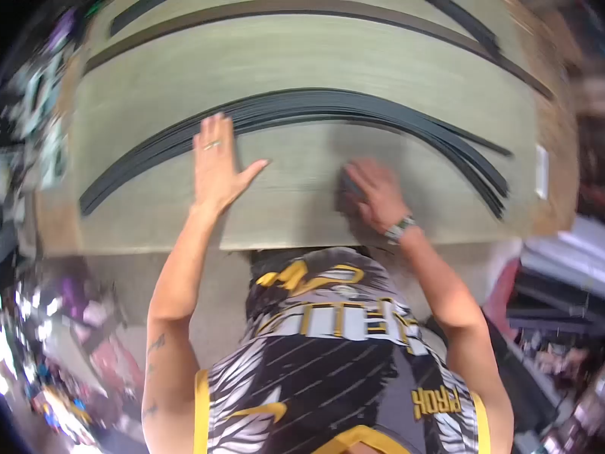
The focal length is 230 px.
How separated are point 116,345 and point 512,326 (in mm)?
4017

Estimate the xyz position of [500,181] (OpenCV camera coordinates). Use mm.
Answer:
(537, -132, 455)

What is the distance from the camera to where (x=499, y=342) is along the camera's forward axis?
101.5cm

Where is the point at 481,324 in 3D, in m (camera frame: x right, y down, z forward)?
(0.297, 0.162, 0.277)

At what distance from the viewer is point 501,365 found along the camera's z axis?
41.57 inches

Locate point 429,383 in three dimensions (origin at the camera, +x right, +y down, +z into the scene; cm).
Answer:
(11.9, 15.0, 16.0)

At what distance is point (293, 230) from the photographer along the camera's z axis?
50.5cm

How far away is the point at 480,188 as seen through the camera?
470 mm

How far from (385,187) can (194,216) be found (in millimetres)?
354

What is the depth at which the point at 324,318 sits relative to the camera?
0.772 feet

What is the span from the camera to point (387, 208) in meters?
0.399

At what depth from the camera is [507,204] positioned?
0.472m

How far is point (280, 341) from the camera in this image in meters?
0.209

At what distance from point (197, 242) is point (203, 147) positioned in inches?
7.03

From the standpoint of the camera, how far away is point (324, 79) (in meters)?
0.445

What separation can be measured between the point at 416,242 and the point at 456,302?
0.127 metres

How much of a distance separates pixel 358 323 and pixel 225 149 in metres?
0.357
